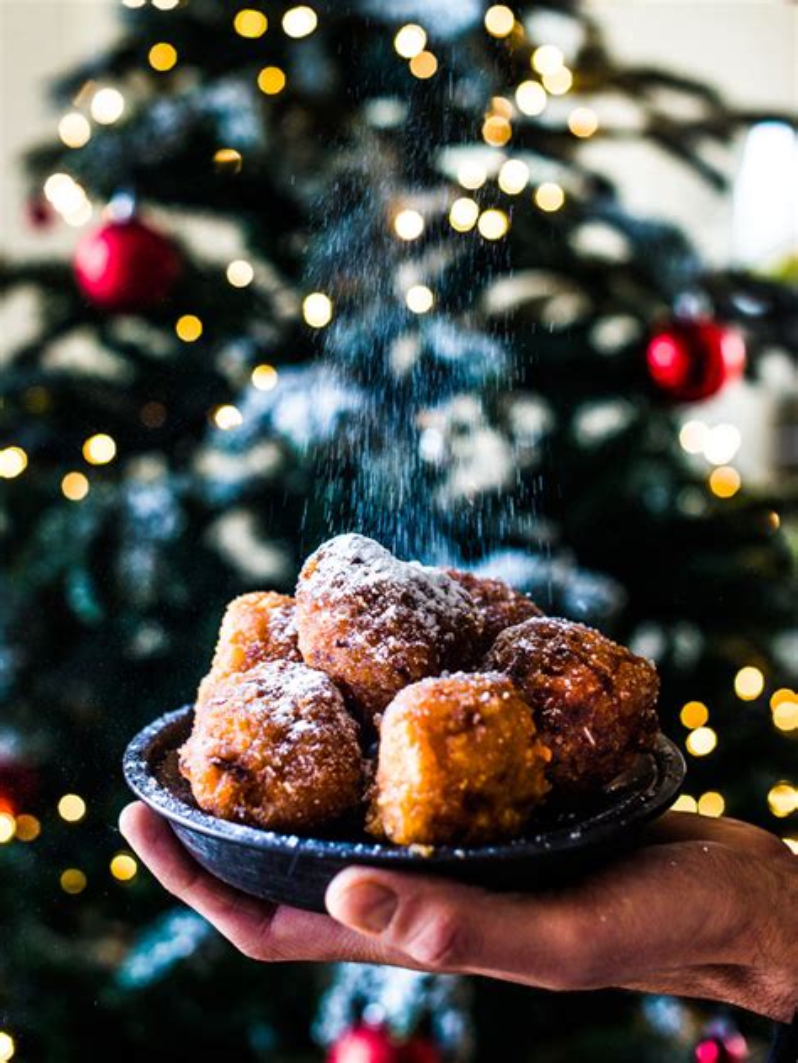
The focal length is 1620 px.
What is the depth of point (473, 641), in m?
0.62
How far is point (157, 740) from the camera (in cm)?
62.5
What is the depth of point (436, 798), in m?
0.53
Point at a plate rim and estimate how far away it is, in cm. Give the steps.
Position in the image: (391, 851)
Edges: (128, 786), (649, 821)
Apparent span = sqrt((649 - 128)^2 + (821 - 786)^2) = 522 px
Physical span: about 17.4 cm
Depth = focal length * physical span / apparent span = 1620 * 17.4 / 522 = 54.0 cm
